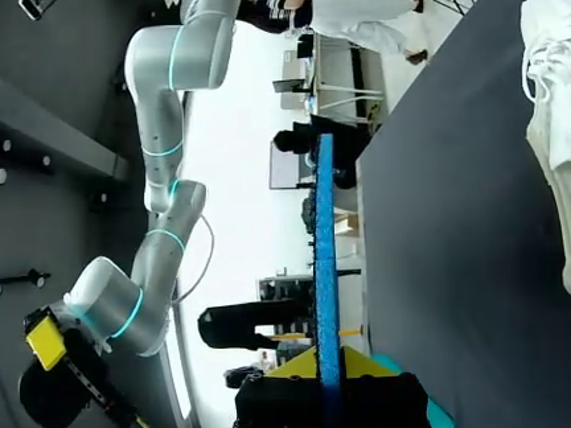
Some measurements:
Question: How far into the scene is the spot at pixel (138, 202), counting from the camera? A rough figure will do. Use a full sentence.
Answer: The spot at pixel (138, 202) appears at a camera distance of 3.0 m.

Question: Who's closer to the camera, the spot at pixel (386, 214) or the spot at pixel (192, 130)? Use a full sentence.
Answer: Depth-wise, of the spot at pixel (386, 214) and the spot at pixel (192, 130), the nearer is the spot at pixel (386, 214).

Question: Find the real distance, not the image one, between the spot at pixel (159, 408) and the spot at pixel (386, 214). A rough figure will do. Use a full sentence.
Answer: distance from the spot at pixel (159, 408) to the spot at pixel (386, 214) is roughly 3.7 m

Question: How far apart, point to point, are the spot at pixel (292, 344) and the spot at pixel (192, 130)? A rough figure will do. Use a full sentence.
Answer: Taking depth into account, the spot at pixel (292, 344) and the spot at pixel (192, 130) are 3.0 m apart.

